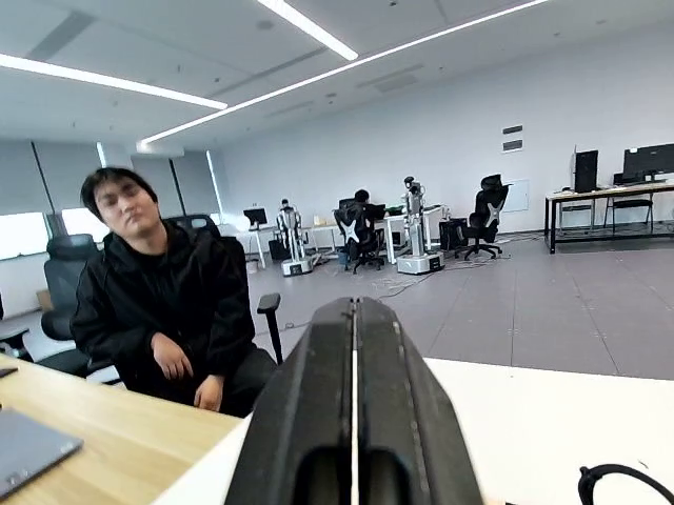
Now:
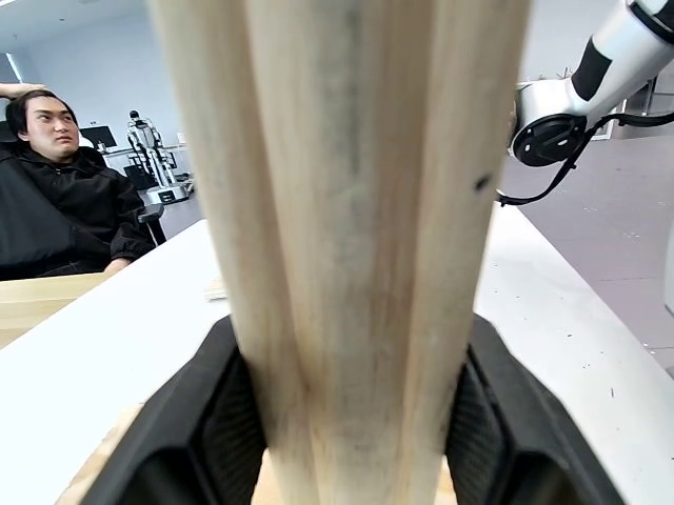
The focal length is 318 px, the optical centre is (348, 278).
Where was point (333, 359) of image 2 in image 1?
out of view
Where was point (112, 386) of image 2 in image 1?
out of view
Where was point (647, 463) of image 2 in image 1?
out of view
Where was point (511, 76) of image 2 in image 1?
moved
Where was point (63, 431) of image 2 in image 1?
out of view
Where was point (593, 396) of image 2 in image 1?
out of view
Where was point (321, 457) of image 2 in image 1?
out of view
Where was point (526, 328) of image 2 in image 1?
out of view
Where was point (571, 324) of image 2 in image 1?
out of view
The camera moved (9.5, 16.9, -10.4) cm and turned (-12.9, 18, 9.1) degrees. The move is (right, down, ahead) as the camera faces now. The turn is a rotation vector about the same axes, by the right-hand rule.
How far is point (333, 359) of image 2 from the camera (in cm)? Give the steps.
Same point in image 1: out of view, so can't triangulate
Depth by eye ≈ 6.0 cm
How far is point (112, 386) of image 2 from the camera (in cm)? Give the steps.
Same point in image 1: out of view, so can't triangulate
Depth by eye ≈ 29.7 cm
